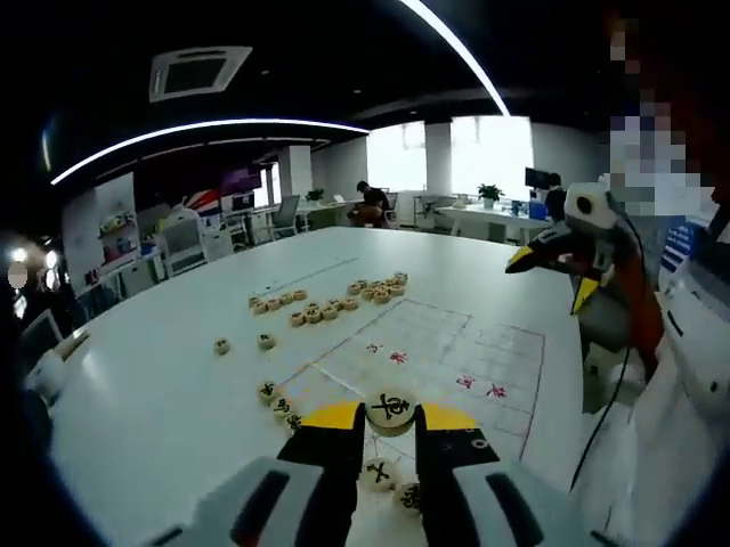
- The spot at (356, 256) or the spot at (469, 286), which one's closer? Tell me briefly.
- The spot at (469, 286) is nearer the lens.
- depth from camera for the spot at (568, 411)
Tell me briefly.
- Somewhere near 17.0 cm.
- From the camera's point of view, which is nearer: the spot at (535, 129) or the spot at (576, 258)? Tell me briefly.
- The spot at (576, 258).
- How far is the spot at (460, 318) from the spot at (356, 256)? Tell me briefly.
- It comes to 42.1 cm.
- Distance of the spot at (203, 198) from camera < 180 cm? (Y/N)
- N
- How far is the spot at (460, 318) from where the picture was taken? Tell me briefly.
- Looks like 36.0 cm.
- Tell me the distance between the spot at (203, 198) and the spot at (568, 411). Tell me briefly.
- My estimate is 675.3 cm.
